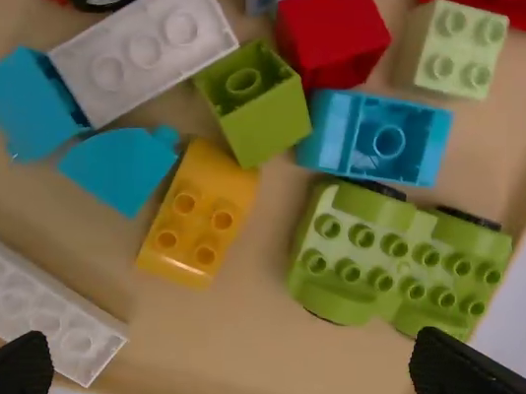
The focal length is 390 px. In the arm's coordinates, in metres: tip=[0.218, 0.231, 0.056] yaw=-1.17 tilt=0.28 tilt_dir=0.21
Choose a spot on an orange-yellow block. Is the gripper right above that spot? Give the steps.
Orange-yellow block: pixel (208, 202)
Going straight down, the gripper lands at: (223, 268)
Error right in the picture ~ -0.006 m
Error up in the picture ~ 0.027 m
Picture right, in the arm's axes = (cos(yaw), sin(yaw)) = (cos(-1.17), sin(-1.17)) = (0.390, -0.921)
Picture up, in the arm's axes = (-sin(yaw), cos(yaw)) = (0.921, 0.390)
Move = error right * picture right + error up * picture up = -0.006 * (0.390, -0.921) + 0.027 * (0.921, 0.390) = (0.023, 0.016) m
Target = tip + move = (0.218, 0.231) + (0.023, 0.016) = (0.241, 0.247) m
Length of the move = sqrt(0.023**2 + 0.016**2) = 0.028 m
Lined up (within 0.02 m)? 0.028 >= 0.02, so no
